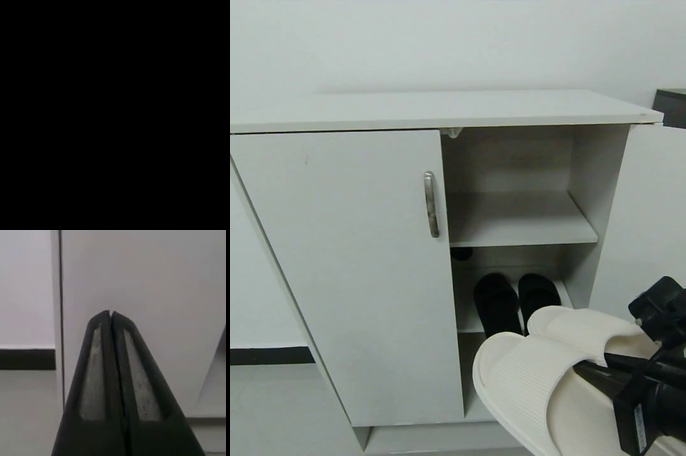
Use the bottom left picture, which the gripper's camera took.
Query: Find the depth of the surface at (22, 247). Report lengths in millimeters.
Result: 695
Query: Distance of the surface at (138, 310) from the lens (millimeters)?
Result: 483
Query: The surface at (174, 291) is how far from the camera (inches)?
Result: 18.6
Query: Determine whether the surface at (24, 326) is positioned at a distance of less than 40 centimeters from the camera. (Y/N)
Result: N
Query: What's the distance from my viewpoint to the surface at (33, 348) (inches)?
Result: 34.4
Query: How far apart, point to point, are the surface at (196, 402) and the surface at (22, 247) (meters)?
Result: 0.507
